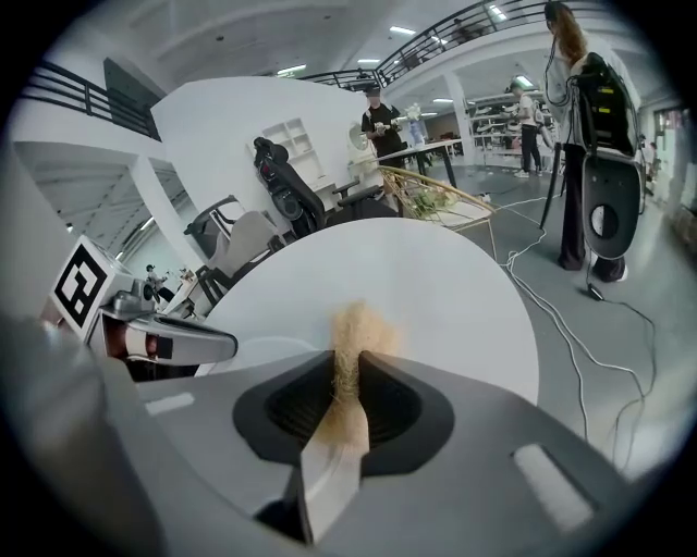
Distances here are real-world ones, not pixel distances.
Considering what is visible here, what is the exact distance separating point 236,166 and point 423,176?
10.074 ft

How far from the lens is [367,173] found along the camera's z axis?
280.8 centimetres

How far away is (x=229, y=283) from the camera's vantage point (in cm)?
93.5

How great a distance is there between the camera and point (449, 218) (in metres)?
0.579

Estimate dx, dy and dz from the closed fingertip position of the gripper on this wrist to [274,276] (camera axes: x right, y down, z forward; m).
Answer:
(-0.147, -0.041, 0.222)

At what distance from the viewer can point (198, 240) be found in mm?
1430

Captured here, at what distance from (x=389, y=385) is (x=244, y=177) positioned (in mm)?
3271

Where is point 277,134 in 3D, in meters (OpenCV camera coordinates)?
(-1.185, -2.278, 2.148)

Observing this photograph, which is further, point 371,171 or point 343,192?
point 371,171

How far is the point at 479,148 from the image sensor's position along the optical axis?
8.622 ft

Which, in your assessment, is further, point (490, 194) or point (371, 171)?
point (371, 171)

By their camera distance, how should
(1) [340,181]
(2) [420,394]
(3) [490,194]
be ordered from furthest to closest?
(1) [340,181], (3) [490,194], (2) [420,394]

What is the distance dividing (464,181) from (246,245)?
3.304m

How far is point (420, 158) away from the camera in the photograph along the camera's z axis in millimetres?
1067

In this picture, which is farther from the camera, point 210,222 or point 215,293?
point 210,222

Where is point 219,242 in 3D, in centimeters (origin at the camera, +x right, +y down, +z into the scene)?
(-102.3, -23.0, 110.4)

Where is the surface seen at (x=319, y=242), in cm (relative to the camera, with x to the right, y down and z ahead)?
(-6.2, -6.3, 35.2)

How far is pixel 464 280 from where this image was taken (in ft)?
0.510

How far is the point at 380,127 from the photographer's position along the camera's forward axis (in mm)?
1361

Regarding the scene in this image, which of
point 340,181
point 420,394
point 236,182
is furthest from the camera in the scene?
point 340,181

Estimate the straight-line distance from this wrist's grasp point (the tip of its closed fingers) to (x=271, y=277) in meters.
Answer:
0.274

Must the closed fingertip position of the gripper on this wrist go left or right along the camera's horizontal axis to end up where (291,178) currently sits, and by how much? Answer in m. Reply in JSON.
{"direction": "left", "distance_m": 0.335}

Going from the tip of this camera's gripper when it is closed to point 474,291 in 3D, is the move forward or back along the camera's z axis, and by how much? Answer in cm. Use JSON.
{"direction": "forward", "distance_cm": 3.5}

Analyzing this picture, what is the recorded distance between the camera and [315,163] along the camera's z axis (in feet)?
8.521

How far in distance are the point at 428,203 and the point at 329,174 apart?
268.8 centimetres

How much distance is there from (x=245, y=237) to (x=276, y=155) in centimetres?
54.6

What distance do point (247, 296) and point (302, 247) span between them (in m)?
0.160
